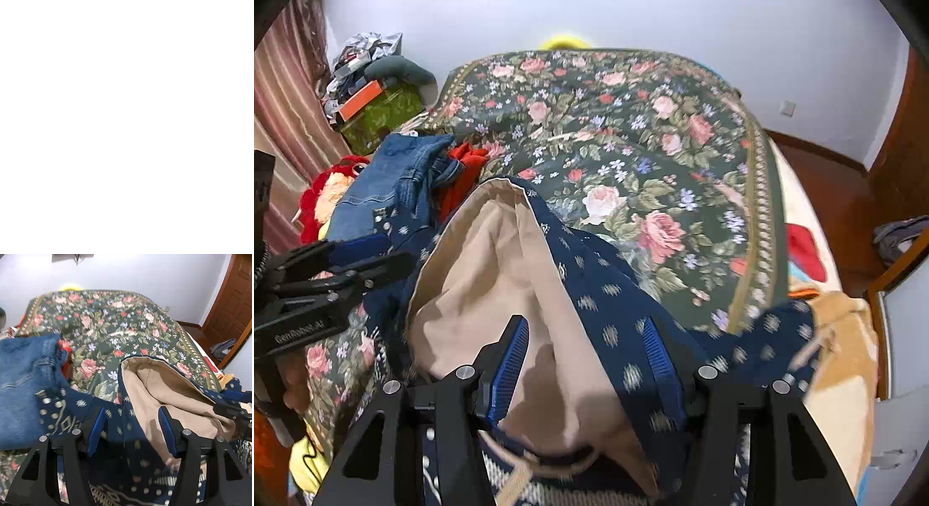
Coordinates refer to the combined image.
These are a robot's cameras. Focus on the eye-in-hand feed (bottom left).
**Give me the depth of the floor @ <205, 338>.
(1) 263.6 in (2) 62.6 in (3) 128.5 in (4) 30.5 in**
(2) 62.6 in

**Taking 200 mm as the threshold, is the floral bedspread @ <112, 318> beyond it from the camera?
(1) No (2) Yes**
(2) Yes

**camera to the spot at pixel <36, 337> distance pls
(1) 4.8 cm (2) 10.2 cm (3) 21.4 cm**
(3) 21.4 cm

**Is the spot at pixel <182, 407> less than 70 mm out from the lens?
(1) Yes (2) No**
(2) No

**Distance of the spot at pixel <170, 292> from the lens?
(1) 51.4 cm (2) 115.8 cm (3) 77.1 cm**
(2) 115.8 cm

